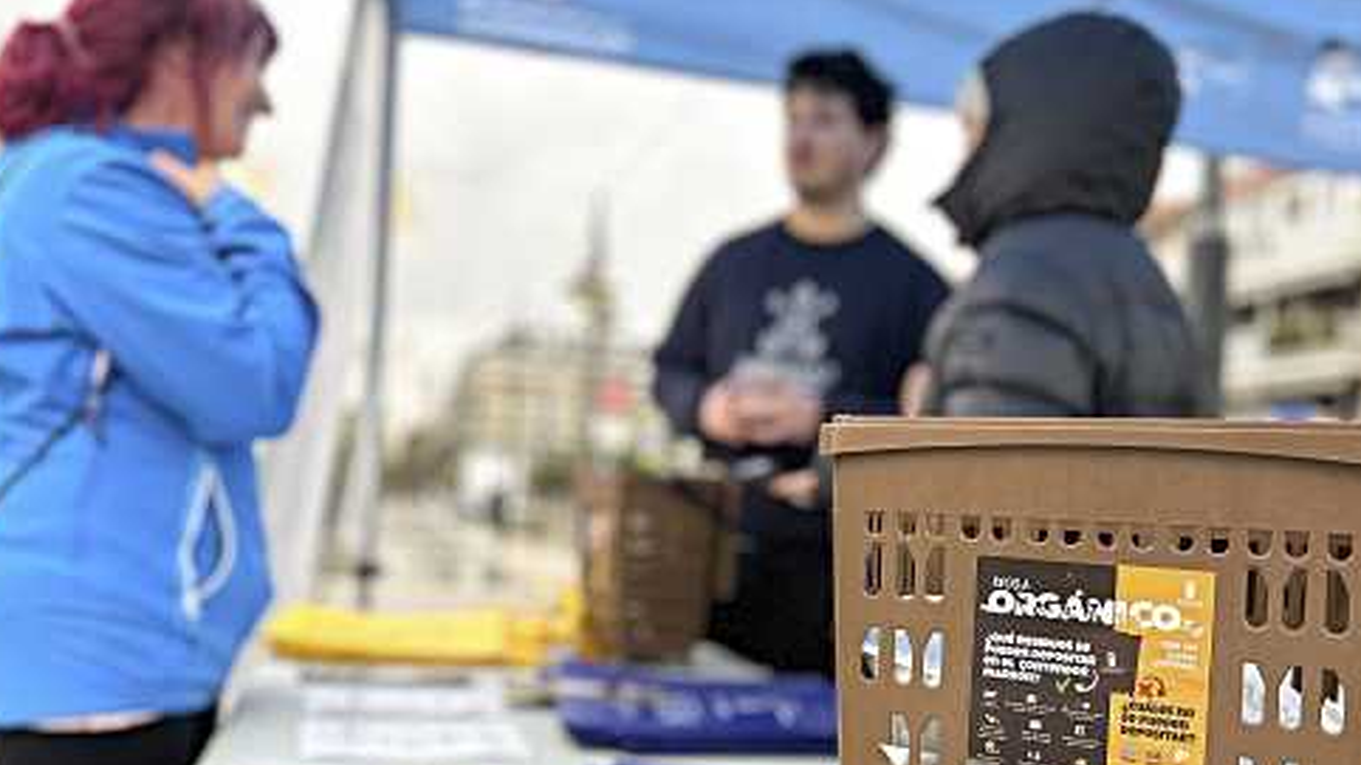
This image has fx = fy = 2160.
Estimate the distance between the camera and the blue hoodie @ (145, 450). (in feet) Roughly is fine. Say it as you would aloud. Seven feet
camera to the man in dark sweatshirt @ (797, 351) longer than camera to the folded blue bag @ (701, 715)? Yes
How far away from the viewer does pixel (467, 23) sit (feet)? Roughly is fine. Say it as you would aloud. Thirteen feet
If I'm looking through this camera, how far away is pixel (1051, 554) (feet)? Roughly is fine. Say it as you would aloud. Five feet
